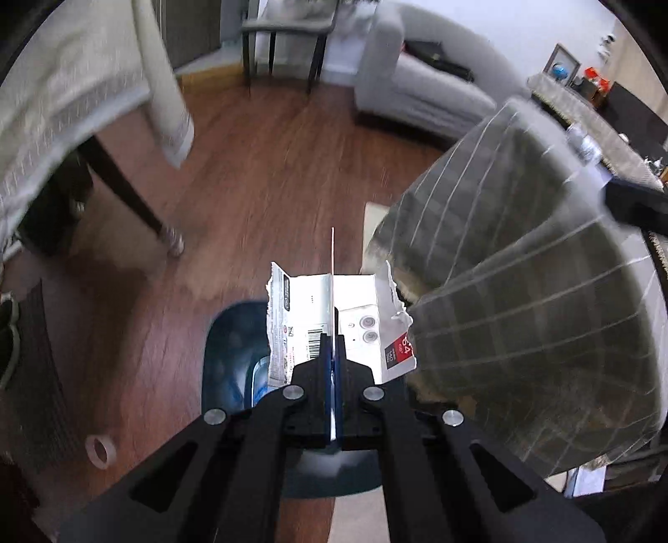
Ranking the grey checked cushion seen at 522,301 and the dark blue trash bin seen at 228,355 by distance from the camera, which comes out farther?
the dark blue trash bin
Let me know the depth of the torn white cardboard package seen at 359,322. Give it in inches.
5.2 inches
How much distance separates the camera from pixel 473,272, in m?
0.177 metres
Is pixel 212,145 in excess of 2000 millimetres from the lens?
no
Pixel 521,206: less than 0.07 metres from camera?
no
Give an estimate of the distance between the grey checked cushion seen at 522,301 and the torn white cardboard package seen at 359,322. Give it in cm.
11.7 centimetres
